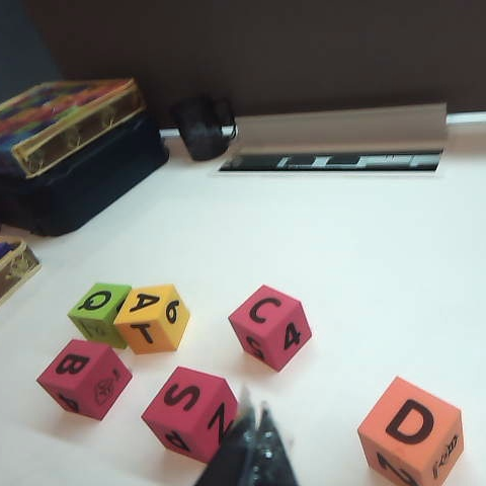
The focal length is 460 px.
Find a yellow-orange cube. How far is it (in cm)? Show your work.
Position in the image: (153, 318)
Opposite edges: (113, 323), (188, 315)
Span in the image = sqrt((188 - 113)^2 + (323 - 315)^2) = 75 px
Real span ≈ 7.7 cm
Depth = focal length * real span / span in the image = 460 * 7.7 / 75 = 47.2 cm
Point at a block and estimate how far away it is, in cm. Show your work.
Position in the image: (411, 432)
Opposite edges: (370, 412), (453, 462)
Span in the image = sqrt((453 - 370)^2 + (462 - 412)^2) = 97 px
Real span ≈ 6.5 cm
Depth = focal length * real span / span in the image = 460 * 6.5 / 97 = 30.8 cm
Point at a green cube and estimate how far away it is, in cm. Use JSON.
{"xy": [94, 314], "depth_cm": 48.5}
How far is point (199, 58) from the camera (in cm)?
80.3
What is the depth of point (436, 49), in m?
0.64
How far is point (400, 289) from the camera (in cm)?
47.6
